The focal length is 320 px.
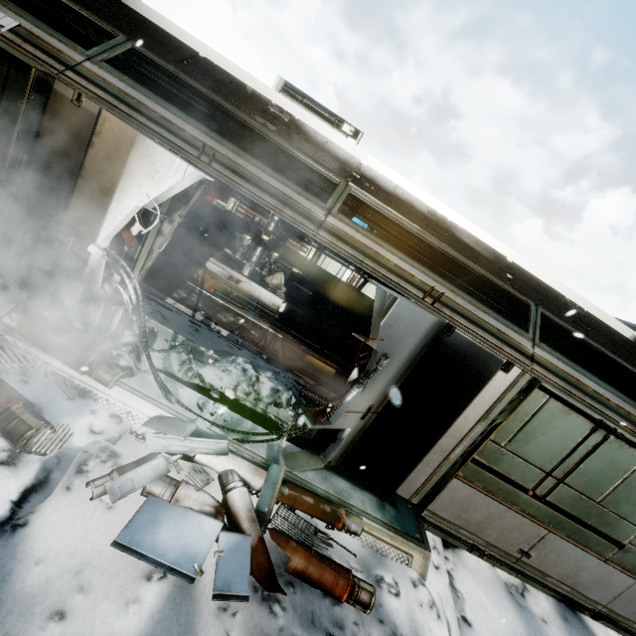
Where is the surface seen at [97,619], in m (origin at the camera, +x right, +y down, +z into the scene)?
(-1.67, 2.29, 2.41)

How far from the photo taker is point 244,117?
4.58m

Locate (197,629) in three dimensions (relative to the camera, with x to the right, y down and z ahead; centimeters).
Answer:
(-100, 259, 264)

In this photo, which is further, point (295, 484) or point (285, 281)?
point (285, 281)

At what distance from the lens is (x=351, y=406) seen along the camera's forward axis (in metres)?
4.04

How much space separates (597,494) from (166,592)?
19.0ft

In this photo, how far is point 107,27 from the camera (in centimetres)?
437

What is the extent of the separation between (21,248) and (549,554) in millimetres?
9068

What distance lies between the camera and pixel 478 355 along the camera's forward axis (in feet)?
14.3

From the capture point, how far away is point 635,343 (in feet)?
22.9

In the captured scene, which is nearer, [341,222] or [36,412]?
[36,412]

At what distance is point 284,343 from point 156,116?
602 cm

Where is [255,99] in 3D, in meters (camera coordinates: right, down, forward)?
(-1.15, -4.02, 5.87)

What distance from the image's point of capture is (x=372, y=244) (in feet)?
14.6

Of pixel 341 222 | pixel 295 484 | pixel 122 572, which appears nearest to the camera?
pixel 122 572

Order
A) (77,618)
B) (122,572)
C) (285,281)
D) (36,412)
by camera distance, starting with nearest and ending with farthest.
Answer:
(77,618) → (122,572) → (36,412) → (285,281)

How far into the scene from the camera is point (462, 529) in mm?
4996

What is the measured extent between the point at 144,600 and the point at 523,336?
17.6 ft

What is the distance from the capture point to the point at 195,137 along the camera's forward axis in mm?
4133

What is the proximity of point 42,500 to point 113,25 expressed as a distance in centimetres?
701

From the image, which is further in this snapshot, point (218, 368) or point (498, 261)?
point (498, 261)

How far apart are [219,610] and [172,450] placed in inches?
59.1

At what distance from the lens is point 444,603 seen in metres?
4.20
